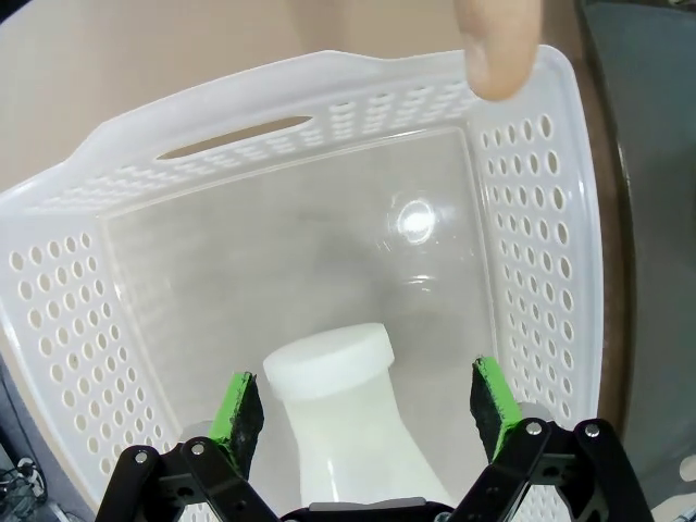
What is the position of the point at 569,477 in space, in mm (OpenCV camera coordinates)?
(71, 67, 99)

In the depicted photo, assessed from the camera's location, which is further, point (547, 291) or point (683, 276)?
point (683, 276)

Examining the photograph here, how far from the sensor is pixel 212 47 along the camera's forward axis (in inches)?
6.18

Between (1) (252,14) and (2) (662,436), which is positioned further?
(2) (662,436)

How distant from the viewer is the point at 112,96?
0.159 m

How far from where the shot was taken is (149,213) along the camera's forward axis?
0.171 metres

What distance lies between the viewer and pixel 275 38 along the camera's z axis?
0.516ft

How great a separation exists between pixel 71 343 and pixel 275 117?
0.422 feet

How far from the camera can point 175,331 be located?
0.184 metres

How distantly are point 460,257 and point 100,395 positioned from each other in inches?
7.12

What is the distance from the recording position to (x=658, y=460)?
0.218 m

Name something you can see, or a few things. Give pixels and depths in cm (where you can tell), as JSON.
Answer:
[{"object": "glossy perforated white plastic basket", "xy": [524, 222], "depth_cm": 14.6}, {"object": "white mesh basket", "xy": [218, 131]}, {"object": "frosted translucent plastic conical flask", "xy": [332, 435], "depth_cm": 13.8}]

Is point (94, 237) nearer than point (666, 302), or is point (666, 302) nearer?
point (94, 237)

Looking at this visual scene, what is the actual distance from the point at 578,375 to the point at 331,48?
0.556 ft

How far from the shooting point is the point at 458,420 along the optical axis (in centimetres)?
20.0

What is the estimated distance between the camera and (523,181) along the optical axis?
0.446 feet

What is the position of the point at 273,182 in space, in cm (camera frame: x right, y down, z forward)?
(-3.3, -3.8, 17.1)

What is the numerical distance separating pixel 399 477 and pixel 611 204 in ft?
0.565
